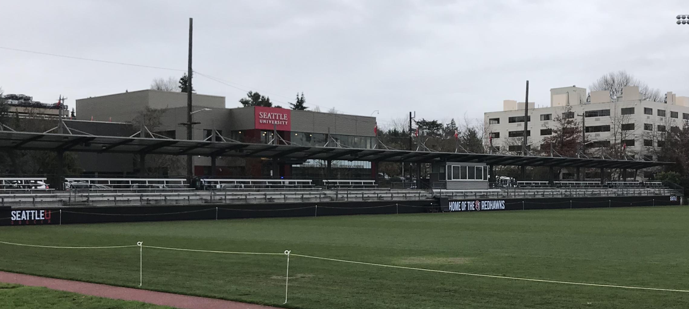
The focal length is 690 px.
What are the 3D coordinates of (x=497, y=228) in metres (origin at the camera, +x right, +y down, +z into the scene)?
(7.12, 3.46, 32.19)

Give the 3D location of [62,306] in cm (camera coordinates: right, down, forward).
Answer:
(-469, 253, 1139)

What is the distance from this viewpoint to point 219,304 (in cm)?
1177

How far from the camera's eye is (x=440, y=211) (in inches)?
2087

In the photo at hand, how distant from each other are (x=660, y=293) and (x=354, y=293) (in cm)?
555

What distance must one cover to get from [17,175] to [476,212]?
3177 centimetres

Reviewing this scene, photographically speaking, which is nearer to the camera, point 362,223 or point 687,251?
point 687,251

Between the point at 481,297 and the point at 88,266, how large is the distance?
9.44 metres

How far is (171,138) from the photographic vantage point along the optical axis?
7800cm

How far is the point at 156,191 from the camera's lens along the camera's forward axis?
4216 cm

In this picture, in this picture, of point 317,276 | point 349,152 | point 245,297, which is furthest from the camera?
point 349,152

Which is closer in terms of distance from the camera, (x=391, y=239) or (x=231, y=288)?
(x=231, y=288)

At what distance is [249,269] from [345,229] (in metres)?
15.7

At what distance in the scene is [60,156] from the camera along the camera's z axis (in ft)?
128

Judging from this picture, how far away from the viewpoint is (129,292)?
12922 millimetres

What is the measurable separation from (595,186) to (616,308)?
7058 centimetres

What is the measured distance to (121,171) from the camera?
77.4 m

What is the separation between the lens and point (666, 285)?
541 inches

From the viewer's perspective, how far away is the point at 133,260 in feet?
57.8

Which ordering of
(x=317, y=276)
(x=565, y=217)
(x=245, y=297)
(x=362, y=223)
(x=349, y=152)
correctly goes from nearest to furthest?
1. (x=245, y=297)
2. (x=317, y=276)
3. (x=362, y=223)
4. (x=565, y=217)
5. (x=349, y=152)

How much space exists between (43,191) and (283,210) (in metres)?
14.1

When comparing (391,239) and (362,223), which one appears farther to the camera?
(362,223)

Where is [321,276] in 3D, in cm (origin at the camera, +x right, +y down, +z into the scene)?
(-50, 266, 1501)
